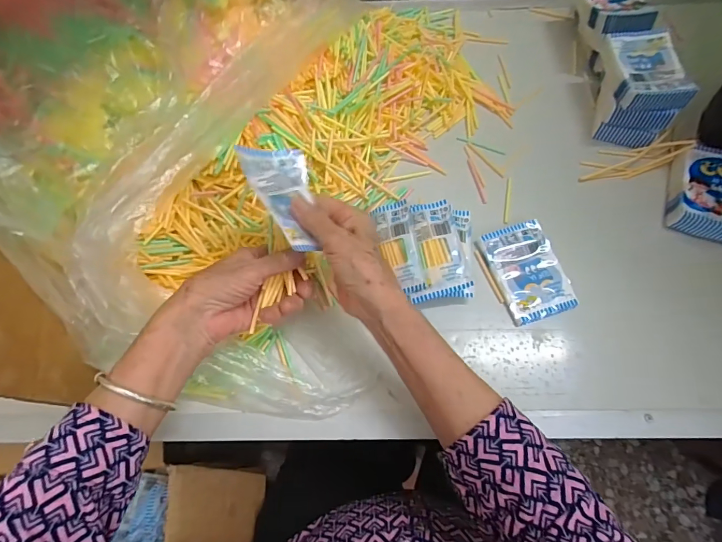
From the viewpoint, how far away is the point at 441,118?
1.692 ft

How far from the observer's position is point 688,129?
1.669 feet

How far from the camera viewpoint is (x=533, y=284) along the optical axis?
1.361ft

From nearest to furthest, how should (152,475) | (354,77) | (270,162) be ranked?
(270,162)
(354,77)
(152,475)

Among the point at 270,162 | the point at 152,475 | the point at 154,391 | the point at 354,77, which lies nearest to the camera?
the point at 154,391

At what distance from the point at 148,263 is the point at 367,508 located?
1.133ft

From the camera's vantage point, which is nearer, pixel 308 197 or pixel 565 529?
pixel 565 529

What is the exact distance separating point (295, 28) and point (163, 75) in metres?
0.15

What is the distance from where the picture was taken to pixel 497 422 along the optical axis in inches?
11.35

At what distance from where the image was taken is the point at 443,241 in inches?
16.31

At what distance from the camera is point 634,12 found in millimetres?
482

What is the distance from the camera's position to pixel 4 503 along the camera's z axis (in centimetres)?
24.4

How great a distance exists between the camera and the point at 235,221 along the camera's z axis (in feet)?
1.48

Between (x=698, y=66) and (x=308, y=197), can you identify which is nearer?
(x=308, y=197)

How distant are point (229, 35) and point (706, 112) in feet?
1.91

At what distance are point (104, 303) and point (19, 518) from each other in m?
0.15

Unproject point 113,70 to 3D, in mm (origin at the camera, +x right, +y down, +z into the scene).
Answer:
(-233, -188, 369)

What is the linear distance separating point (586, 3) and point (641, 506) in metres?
1.03

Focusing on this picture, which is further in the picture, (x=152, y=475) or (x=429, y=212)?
(x=152, y=475)

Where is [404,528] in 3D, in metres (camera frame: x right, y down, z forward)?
(0.041, 0.243, 0.371)

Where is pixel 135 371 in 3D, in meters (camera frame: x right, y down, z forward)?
(-0.168, 0.075, 0.294)

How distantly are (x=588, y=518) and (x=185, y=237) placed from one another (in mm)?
436

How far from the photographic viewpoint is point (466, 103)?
52.2 centimetres
